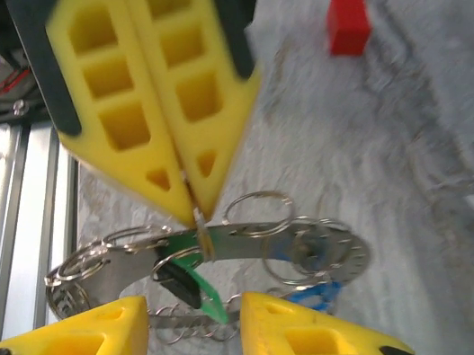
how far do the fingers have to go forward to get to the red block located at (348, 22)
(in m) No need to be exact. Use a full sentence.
Looking down the gripper's axis, the fingertips are behind the red block located at (348, 22) by 0.28 metres.
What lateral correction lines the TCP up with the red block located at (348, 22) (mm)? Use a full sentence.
The arm's lateral step to align the jaws with the red block located at (348, 22) is 144 millimetres right.
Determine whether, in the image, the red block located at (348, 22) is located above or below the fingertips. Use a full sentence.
The red block located at (348, 22) appears above the fingertips in the image.
